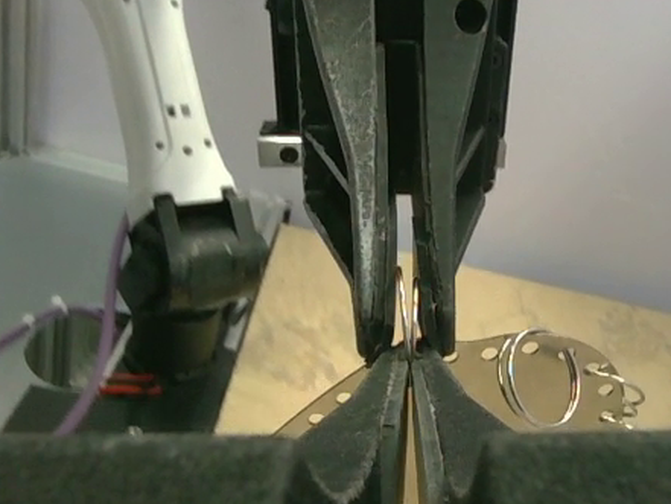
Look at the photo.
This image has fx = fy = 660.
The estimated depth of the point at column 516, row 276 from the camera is 0.801 metres.
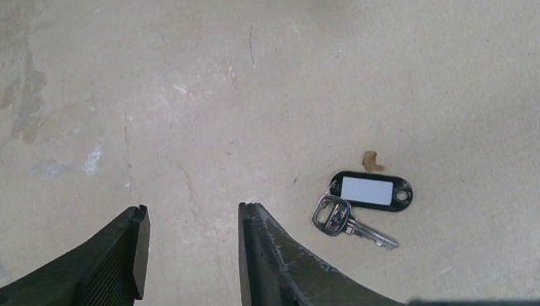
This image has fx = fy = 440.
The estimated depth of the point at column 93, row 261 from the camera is 0.090 metres.
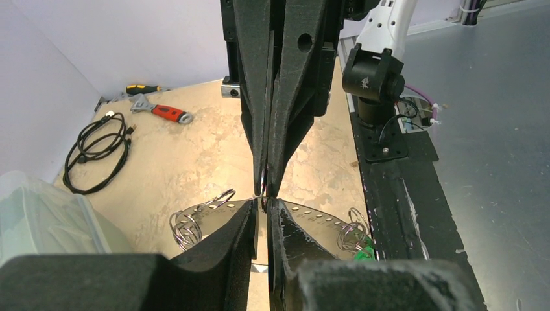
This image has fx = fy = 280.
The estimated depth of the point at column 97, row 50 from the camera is 0.755 metres.
